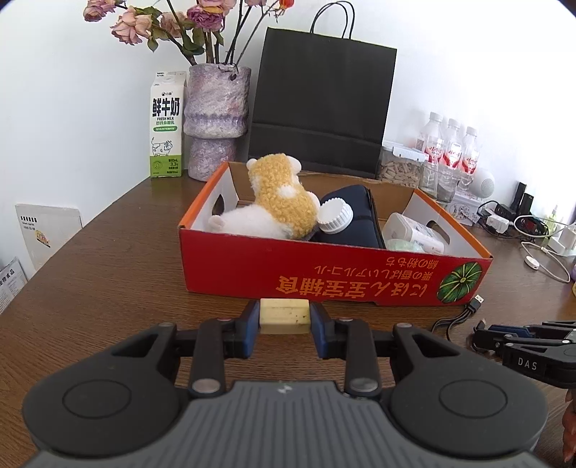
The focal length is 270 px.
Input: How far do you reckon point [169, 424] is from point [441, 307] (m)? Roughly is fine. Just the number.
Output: 0.31
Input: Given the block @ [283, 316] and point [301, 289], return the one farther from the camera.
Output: point [301, 289]
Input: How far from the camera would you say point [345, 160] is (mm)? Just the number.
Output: 502
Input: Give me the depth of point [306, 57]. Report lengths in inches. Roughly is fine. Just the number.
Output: 16
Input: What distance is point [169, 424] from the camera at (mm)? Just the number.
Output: 43
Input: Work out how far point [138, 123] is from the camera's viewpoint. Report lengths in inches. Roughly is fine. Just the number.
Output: 22
